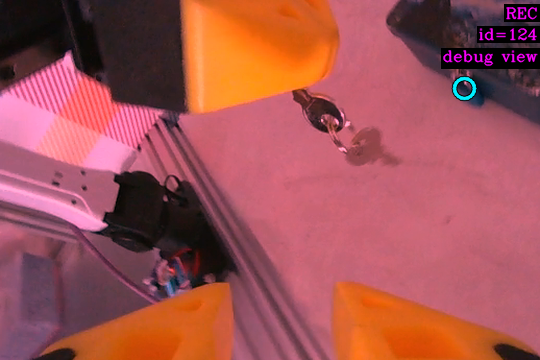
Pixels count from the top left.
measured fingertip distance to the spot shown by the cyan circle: 333 millimetres
